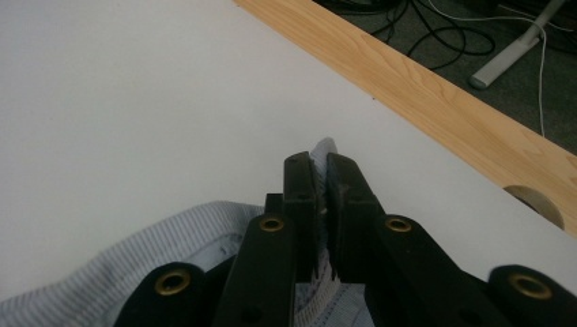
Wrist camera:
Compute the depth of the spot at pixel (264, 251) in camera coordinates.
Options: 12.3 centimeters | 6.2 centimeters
6.2 centimeters
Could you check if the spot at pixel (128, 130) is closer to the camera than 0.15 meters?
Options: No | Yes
No
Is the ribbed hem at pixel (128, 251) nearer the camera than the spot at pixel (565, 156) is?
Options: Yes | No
Yes
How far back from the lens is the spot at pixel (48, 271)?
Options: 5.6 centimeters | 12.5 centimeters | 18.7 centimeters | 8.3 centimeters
18.7 centimeters
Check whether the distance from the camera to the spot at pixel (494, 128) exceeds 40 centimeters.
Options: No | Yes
No
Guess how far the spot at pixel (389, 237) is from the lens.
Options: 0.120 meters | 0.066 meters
0.066 meters
